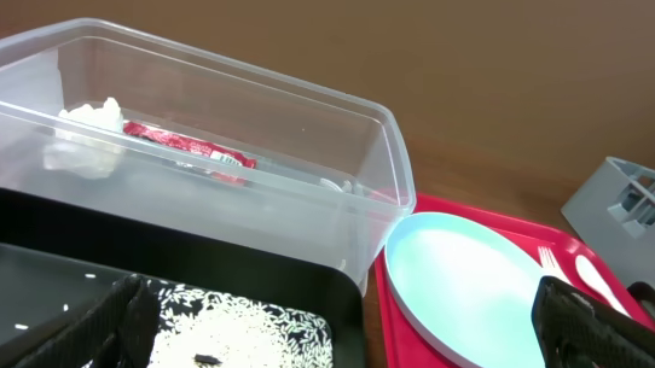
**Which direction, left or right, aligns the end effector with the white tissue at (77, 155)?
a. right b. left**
b

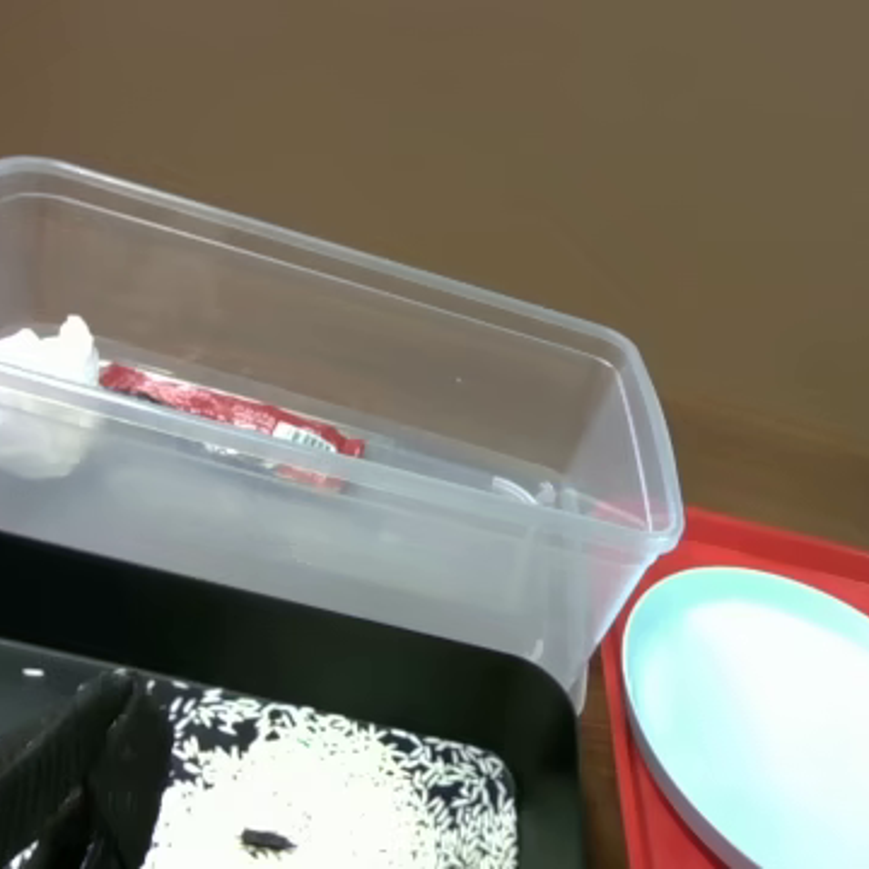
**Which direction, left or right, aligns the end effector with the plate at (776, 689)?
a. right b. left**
a

